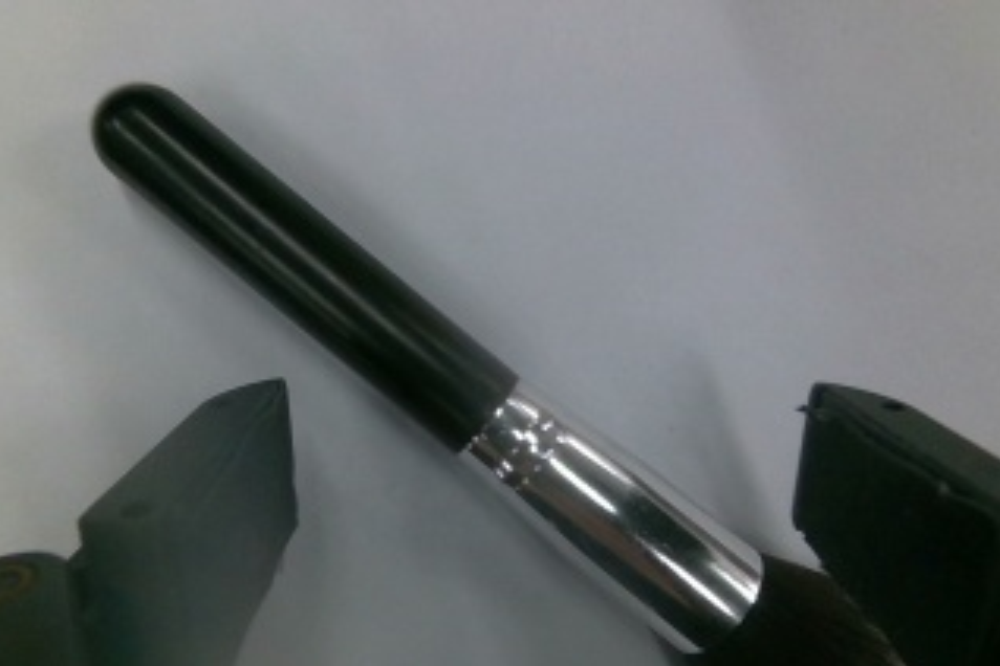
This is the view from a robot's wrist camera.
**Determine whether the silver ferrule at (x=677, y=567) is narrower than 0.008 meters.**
Nope

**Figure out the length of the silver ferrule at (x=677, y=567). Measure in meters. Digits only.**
0.051

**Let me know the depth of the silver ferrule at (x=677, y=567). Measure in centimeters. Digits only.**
10.9

